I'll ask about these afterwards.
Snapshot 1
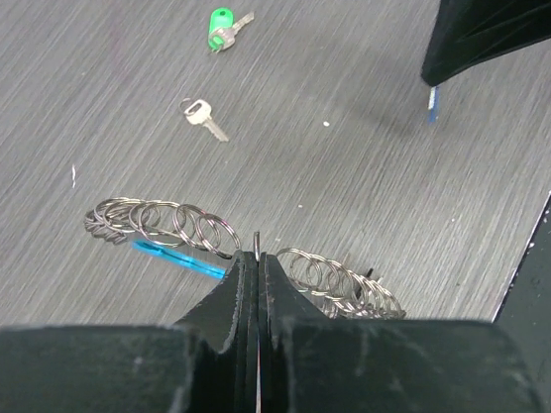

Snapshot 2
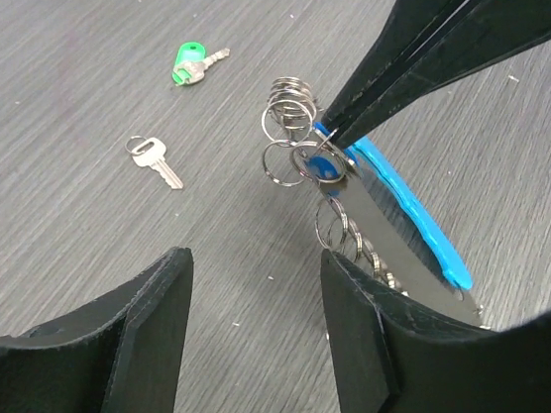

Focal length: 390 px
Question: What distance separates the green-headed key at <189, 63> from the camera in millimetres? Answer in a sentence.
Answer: Measured from the camera, the green-headed key at <189, 63> is 323 mm away.

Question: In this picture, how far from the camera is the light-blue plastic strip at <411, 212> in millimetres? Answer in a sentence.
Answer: The camera is separated from the light-blue plastic strip at <411, 212> by 241 mm.

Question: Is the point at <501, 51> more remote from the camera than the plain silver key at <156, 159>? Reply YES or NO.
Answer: NO.

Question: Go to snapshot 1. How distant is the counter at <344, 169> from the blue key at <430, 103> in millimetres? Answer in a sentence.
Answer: Going straight from the blue key at <430, 103> to the counter at <344, 169> covers 97 mm.

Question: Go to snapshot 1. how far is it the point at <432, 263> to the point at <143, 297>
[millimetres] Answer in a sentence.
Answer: The real-world distance between the point at <432, 263> and the point at <143, 297> is approximately 237 mm.

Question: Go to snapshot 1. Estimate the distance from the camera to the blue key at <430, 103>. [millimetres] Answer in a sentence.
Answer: The range from the camera to the blue key at <430, 103> is 344 mm.

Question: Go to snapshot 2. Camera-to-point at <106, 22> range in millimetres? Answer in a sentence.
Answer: Relative to the camera, the point at <106, 22> sits at a depth of 362 mm.

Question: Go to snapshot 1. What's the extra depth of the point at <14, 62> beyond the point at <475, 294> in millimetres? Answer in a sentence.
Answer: The extra depth of the point at <14, 62> over the point at <475, 294> is 100 mm.

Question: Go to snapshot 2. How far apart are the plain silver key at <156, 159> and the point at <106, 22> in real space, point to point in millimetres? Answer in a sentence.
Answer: The point at <106, 22> lies at a distance from the plain silver key at <156, 159> of about 177 mm.

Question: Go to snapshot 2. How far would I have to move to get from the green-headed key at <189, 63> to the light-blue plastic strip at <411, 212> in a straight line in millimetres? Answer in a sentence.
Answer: The green-headed key at <189, 63> and the light-blue plastic strip at <411, 212> are 214 mm apart.

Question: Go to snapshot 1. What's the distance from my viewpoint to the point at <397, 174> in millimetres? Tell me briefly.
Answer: The point at <397, 174> sits 332 mm from the camera.

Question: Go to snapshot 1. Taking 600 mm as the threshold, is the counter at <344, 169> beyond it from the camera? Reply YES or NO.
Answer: NO.

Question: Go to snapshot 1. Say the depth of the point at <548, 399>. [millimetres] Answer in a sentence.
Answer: The point at <548, 399> lies at roughly 276 mm from the camera.

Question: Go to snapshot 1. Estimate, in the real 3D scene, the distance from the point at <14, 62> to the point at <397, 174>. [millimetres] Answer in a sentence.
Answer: Measured point to point, the point at <14, 62> and the point at <397, 174> are 405 mm apart.

